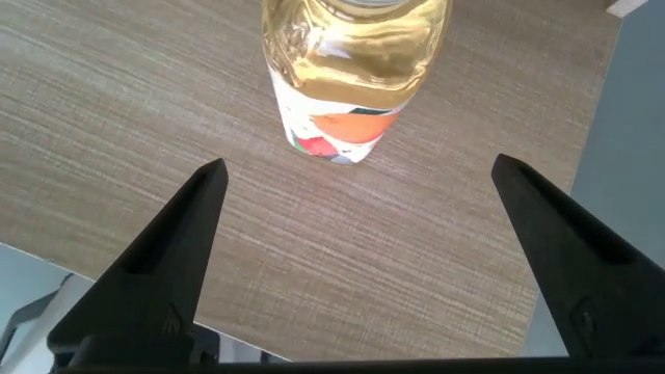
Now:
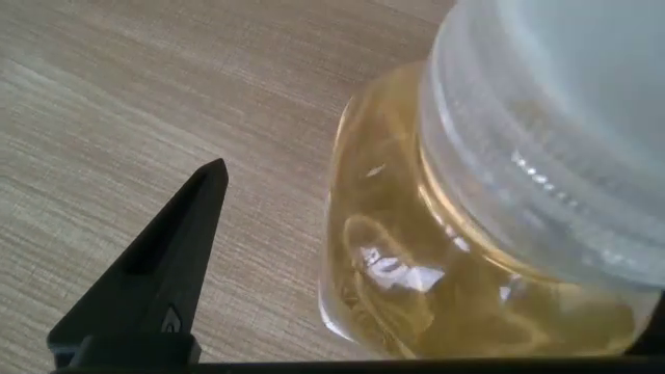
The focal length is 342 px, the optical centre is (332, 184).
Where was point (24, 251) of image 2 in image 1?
[65, 91]
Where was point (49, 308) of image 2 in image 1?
[92, 132]
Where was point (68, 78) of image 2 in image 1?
out of view
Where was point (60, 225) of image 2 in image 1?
[90, 72]
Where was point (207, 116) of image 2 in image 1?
out of view
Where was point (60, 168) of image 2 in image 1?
[81, 26]
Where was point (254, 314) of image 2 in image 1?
[248, 136]
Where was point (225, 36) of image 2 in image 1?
out of view
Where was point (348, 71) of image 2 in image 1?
out of view
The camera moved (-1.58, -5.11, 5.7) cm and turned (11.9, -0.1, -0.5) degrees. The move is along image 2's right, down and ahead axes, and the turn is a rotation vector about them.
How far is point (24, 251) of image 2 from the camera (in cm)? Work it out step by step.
Match in image 1: (65, 91)
Lens distortion: small
Without the rotation = (65, 91) rotated by (-11.9, 0.1, 0.5) degrees = (76, 162)
Shift in y = 162 - 251 = -89 px
Pixels from centre = 162 - 184 = -22 px
Depth = (focal length * move down - pixels from centre * move ahead) / shift = (342 * (-5.11) - (-22) * 5.7) / (-89) = (-1747.62 - (-125.4)) / (-89) = -1622.22 / (-89) = 18.2 cm
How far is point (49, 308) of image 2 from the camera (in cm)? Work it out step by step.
Match in image 1: (92, 132)
Lens distortion: small
Without the rotation = (92, 132) rotated by (-11.9, 0.1, 0.5) degrees = (96, 201)
Shift in y = 201 - 308 = -107 px
Pixels from centre = 201 - 184 = 17 px
Depth = (focal length * move down - pixels from centre * move ahead) / shift = (342 * (-5.11) - 17 * 5.7) / (-107) = (-1747.62 - 96.9) / (-107) = -1844.52 / (-107) = 17.2 cm
